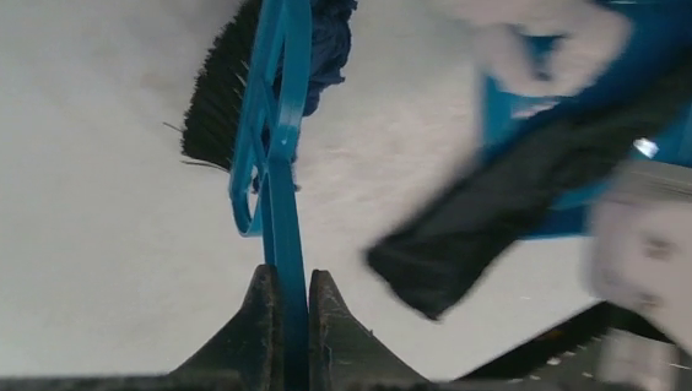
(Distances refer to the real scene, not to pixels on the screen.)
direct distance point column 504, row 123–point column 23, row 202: 9.1 inches
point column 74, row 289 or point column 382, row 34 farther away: point column 74, row 289
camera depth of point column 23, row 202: 9.3 inches
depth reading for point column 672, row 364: 6.3 inches
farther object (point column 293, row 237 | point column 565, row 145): point column 565, row 145
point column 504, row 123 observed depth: 10.3 inches
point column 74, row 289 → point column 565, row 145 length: 10.3 inches
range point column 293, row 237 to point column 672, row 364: 4.8 inches
